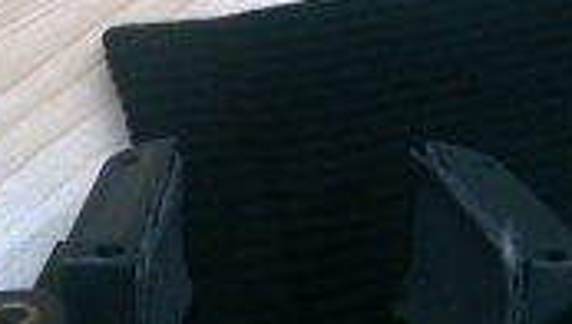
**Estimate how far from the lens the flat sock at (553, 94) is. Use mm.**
128 millimeters.

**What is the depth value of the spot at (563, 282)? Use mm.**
74 millimeters.

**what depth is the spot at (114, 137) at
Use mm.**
122 millimeters.

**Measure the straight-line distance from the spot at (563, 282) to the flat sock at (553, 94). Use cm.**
6.1 centimeters.

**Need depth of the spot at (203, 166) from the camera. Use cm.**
11.0 centimeters.

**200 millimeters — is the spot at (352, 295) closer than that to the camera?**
Yep.

